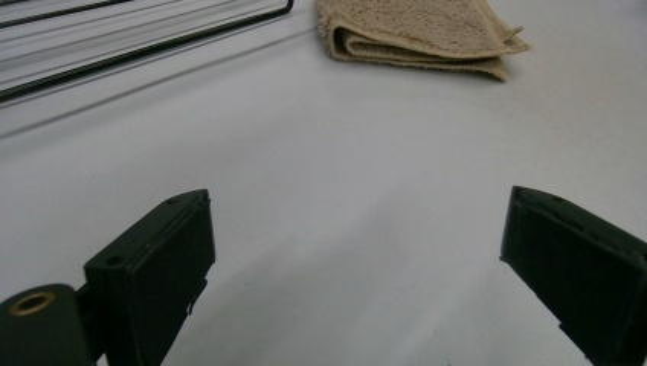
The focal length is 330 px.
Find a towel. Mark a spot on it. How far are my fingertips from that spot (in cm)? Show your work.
Where the fingertips would meet: at (354, 202), depth ≈ 11.2 cm
Towel: at (441, 34), depth ≈ 21.0 cm
Ahead = object depth − fingertip depth = 21.0 − 11.2 = 9.8 cm
Right of the fingertips ≈ 6.6 cm
Down from the fingertips ≈ -10.2 cm
Straight-line distance = √(ahead² + right² + down²) = √(9.8² + 6.6² + (-10.2)²) = 15.6 cm
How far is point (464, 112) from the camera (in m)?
0.193
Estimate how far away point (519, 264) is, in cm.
8.6
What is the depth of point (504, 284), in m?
0.132
